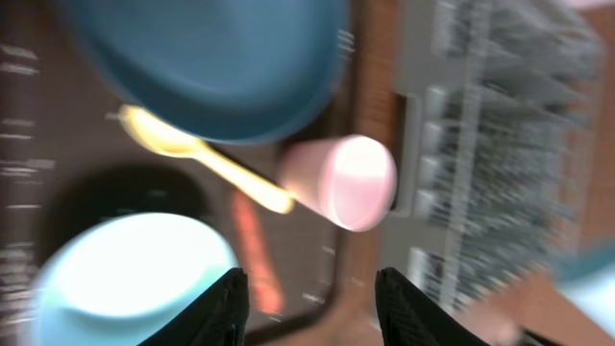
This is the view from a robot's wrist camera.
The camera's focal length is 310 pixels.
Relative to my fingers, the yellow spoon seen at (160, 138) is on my left.
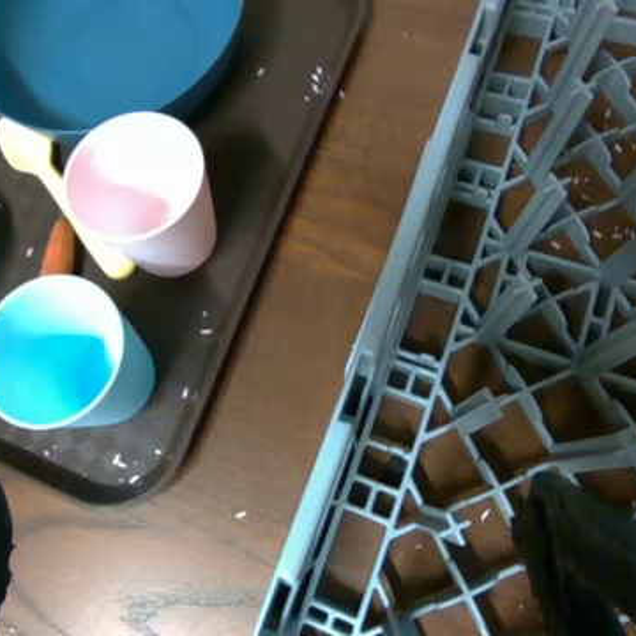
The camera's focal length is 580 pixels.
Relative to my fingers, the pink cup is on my left.
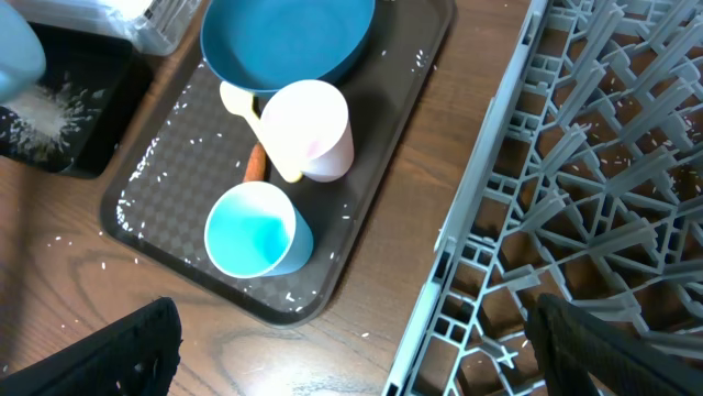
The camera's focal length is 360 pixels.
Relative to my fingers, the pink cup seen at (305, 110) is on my left.
